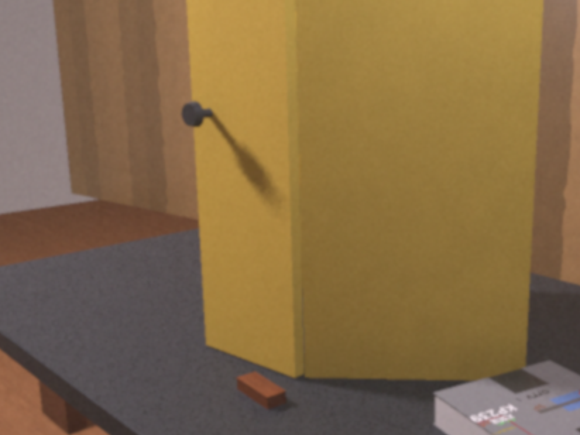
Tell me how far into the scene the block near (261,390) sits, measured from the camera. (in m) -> Around 0.772 metres.
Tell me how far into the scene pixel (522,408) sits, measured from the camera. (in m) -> Around 0.662 metres.
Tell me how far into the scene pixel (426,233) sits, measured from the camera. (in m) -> Around 0.769 metres.
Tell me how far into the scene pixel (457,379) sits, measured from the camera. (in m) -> Around 0.800 metres.
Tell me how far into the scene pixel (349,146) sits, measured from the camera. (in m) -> Around 0.762 metres.
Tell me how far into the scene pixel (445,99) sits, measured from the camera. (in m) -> Around 0.736 metres.
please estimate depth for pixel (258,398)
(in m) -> Around 0.771 metres.
